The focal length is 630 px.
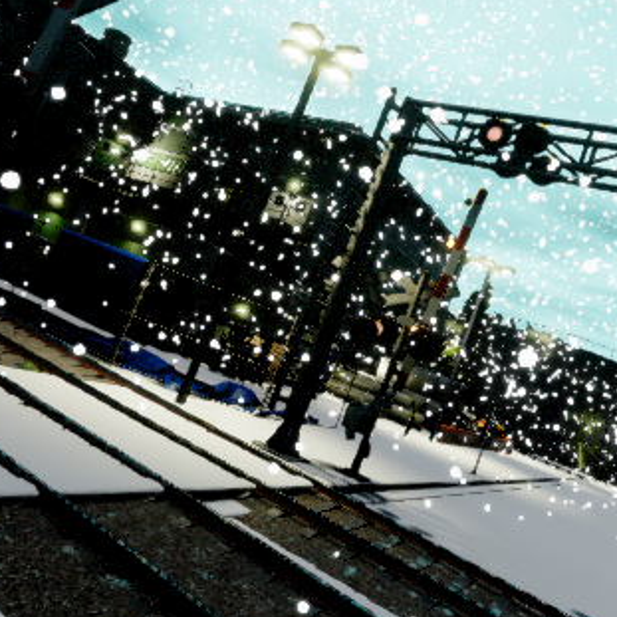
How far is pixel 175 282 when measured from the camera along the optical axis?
93.5 ft

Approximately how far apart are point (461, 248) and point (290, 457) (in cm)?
627

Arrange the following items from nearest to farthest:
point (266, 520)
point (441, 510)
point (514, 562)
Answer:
point (266, 520) → point (514, 562) → point (441, 510)

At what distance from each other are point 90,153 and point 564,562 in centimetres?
3563

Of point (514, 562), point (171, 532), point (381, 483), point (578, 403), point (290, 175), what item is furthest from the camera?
point (578, 403)

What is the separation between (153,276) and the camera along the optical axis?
29.5 metres

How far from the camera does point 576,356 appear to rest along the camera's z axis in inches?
2669

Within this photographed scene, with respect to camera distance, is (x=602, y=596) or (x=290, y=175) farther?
(x=290, y=175)

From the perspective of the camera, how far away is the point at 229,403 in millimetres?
19459

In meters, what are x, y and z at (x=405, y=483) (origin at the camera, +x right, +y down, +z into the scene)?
(2.60, 4.54, 17.37)

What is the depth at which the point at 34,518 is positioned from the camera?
6814 millimetres

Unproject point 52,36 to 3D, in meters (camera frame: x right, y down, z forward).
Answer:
(-2.32, -2.48, 5.59)

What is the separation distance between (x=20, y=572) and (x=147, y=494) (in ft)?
9.39

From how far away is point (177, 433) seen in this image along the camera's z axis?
12690 mm

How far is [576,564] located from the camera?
17.0 metres

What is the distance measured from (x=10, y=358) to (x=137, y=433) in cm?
430

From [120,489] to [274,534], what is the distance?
263 centimetres

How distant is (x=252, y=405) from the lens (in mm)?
21529

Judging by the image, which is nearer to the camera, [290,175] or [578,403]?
[290,175]

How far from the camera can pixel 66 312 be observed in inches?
1097

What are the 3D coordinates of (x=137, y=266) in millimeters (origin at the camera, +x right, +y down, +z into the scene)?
(-4919, -1279, 18399)

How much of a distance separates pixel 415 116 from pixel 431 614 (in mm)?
10629

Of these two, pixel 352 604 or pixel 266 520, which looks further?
pixel 266 520
